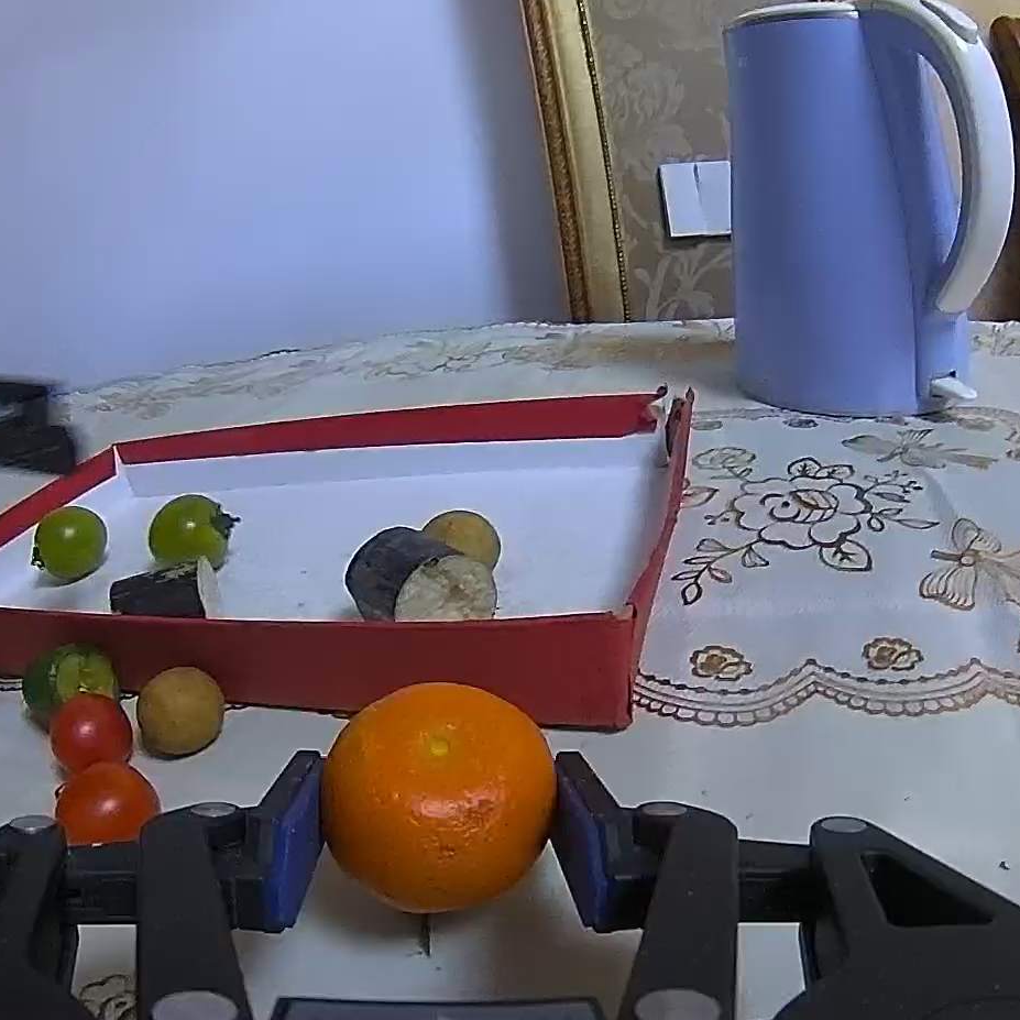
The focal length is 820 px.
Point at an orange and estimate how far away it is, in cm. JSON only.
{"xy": [437, 781], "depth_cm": 12.0}
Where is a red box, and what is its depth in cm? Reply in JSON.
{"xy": [559, 667], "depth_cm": 20.5}
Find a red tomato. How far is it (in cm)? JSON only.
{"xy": [107, 801], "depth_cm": 18.6}
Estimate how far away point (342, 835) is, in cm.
12.3
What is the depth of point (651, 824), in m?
0.10
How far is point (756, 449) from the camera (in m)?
0.38
